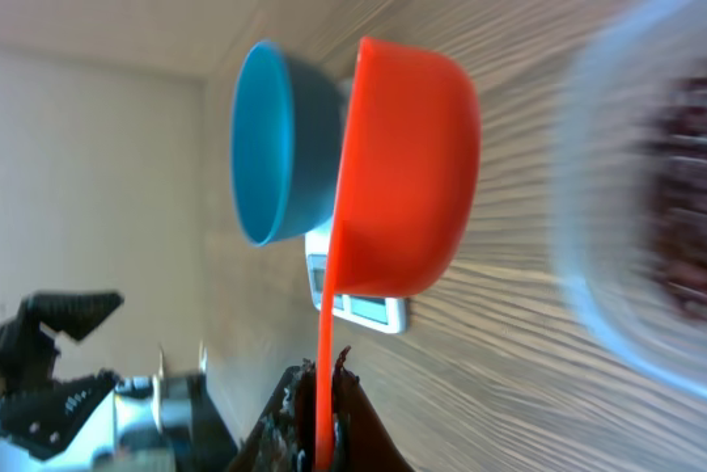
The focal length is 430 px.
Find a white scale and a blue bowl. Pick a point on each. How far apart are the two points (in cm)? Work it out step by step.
White scale: at (379, 314), depth ≈ 35.4 cm
Blue bowl: at (288, 100), depth ≈ 28.6 cm
Gap across the image ≈ 17.1 cm
Depth gap = 35.4 − 28.6 = 6.8 cm
Distance = √(gap across the image² + depth gap²) = √(17.1² + 6.8²) = 18.4 cm
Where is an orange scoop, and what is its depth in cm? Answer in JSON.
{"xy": [410, 146], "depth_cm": 9.4}
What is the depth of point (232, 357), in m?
0.877
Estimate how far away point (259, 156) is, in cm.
43.5
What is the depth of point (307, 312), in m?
0.527
